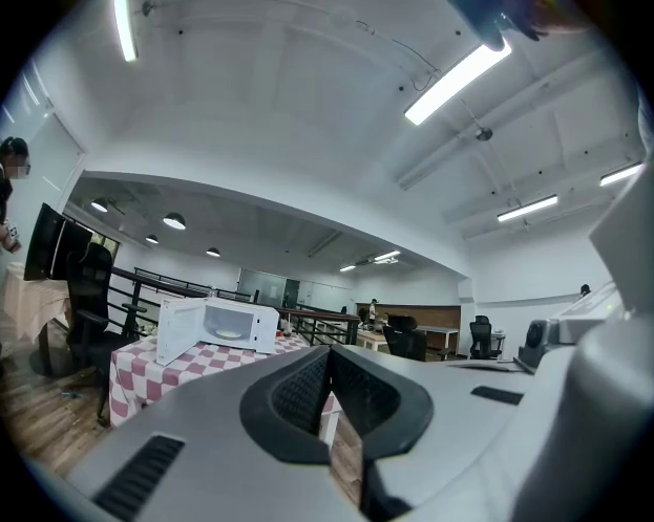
How far does the camera sit from pixel (185,325)?
Approx. 0.52 m.
How much farther off is pixel (353,285) than pixel (288,161)?
Approx. 3.66 m.
How much farther than pixel (313,189) is pixel (276,253) from the camera?
Approx. 3.60 m.
